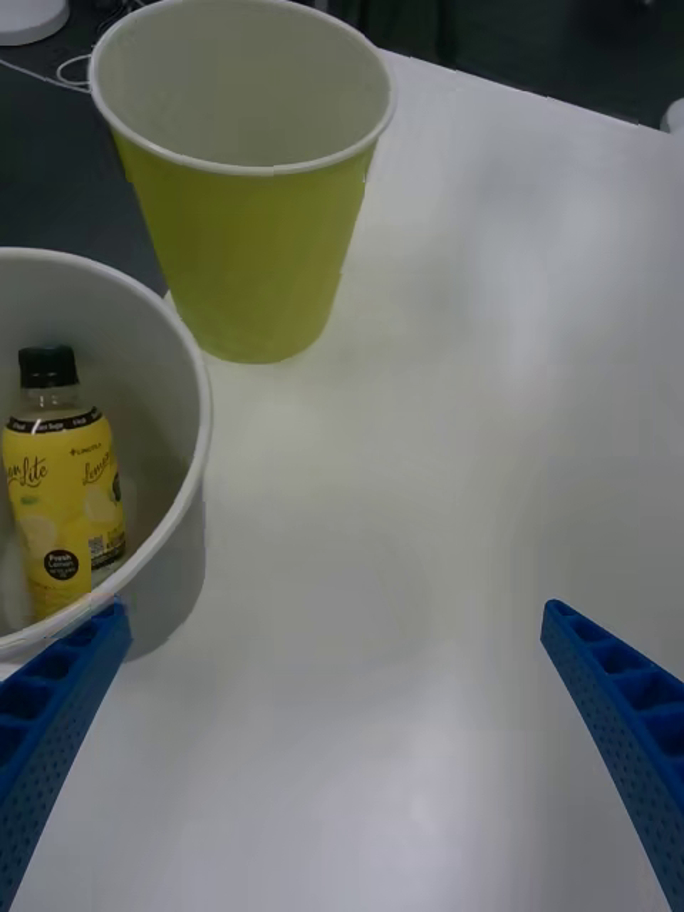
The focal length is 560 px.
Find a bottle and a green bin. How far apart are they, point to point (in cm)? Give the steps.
Bottle: at (53, 492), depth ~ 32.9 cm
Green bin: at (244, 244), depth ~ 39.7 cm
Difference across the image ~ 20.0 cm
Depth difference = 39.7 - 32.9 = 6.8 cm
Distance = sqrt(difference across the image**2 + depth difference**2) = sqrt(20.0**2 + 6.8**2) = 21.1 cm
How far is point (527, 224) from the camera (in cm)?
69.3
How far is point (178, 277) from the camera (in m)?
0.47
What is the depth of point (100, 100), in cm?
35.2
